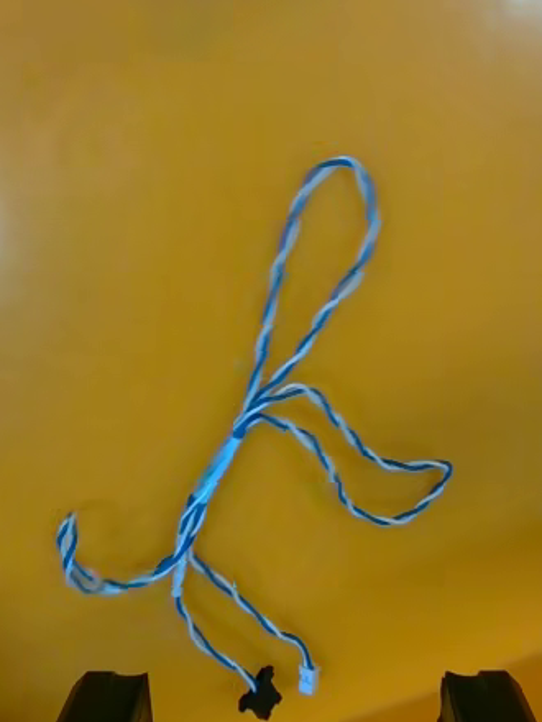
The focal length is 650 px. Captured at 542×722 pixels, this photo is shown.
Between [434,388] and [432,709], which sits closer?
[434,388]

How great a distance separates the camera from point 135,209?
15.6cm

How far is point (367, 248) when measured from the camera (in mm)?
159

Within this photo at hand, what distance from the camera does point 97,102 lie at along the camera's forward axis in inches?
5.88

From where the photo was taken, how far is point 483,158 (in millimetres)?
154

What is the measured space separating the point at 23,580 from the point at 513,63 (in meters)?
0.185

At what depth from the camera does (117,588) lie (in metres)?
0.185

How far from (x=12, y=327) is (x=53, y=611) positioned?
0.275 feet

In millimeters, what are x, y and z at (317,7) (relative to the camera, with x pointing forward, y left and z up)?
(144, -10, 79)

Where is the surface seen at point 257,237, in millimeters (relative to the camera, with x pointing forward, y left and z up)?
(158, 3, 30)

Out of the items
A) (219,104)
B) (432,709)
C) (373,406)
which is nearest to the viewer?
(219,104)

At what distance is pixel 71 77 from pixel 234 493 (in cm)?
10.9

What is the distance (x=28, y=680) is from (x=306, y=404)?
0.120 meters

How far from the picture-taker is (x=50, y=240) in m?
0.157

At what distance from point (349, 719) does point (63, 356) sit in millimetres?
142

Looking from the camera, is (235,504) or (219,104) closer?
(219,104)

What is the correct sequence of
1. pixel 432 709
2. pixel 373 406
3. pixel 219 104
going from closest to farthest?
1. pixel 219 104
2. pixel 373 406
3. pixel 432 709

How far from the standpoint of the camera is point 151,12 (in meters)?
0.145

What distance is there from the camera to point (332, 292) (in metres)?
0.162

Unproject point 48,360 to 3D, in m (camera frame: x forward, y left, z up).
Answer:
(0.166, 0.056, 0.000)

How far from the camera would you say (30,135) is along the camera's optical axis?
0.151 m

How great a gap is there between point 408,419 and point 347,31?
0.095 meters
